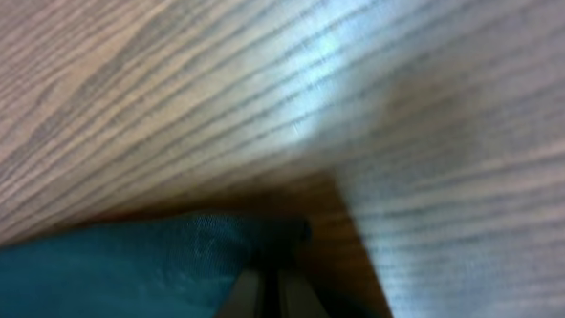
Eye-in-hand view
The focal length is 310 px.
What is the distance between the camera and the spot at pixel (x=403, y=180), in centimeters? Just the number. 14.0
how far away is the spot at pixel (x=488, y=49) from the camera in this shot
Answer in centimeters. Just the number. 11.8
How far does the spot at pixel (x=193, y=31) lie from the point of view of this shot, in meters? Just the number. 0.145
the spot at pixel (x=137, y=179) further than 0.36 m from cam nope
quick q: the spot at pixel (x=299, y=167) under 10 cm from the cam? nope
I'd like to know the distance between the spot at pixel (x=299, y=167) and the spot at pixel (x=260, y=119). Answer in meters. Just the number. 0.030
